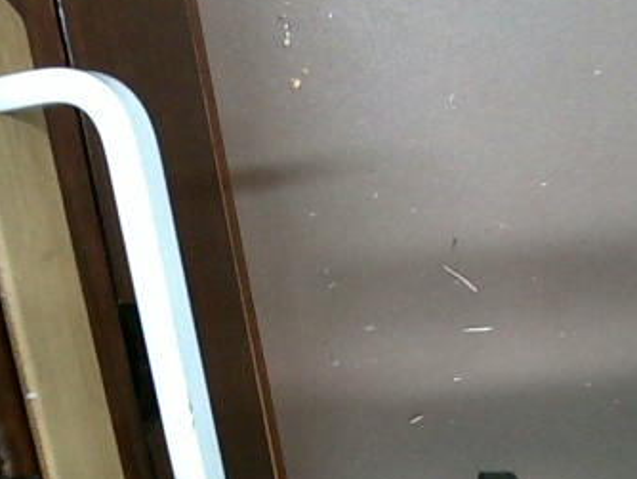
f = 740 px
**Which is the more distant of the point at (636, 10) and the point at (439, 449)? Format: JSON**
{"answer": "point at (439, 449)"}

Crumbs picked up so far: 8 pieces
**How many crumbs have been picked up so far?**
So far, 8 pieces have been picked up.

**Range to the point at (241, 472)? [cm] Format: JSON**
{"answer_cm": 28.2}

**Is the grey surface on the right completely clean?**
No, the grey surface has small bits of debris scattered on it.

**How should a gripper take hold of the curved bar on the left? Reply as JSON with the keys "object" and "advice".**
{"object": "curved bar", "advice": "Close the gripper around the straight part, away from the bend, and hold it firmly without knocking the wood beside it."}

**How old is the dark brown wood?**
Can't tell from the photo.

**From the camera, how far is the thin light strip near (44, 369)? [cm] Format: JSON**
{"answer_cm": 15.9}

